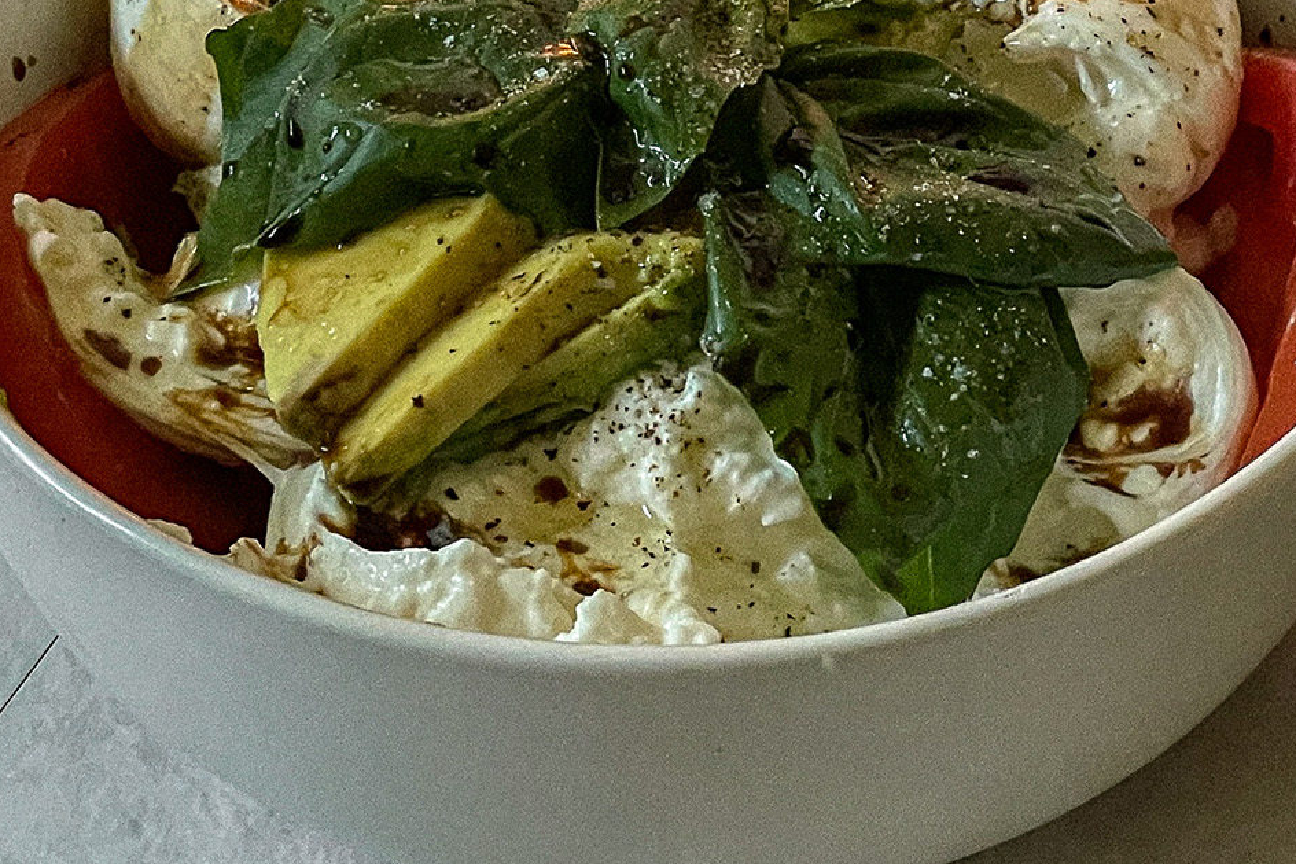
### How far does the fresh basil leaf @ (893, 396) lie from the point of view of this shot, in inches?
Depth: 16.2 in.

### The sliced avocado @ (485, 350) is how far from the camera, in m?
That's 0.408 m.

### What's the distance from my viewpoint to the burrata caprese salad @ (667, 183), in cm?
The burrata caprese salad @ (667, 183) sits about 41.4 cm away.

